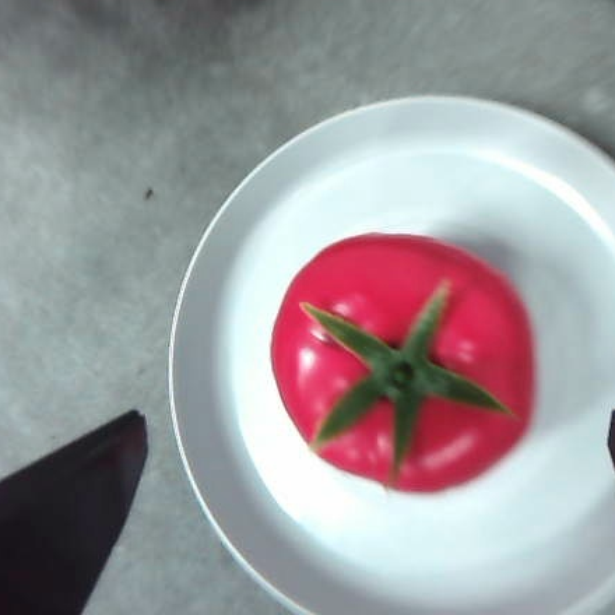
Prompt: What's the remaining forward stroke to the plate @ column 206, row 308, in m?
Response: Roughly 0.122 meters.

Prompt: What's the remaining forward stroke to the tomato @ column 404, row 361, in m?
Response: Roughly 0.042 meters.

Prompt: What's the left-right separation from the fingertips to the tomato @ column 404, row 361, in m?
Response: Right 0.006 meters.

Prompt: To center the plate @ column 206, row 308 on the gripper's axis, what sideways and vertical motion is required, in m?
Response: Left 0.068 meters; down 0.028 meters.

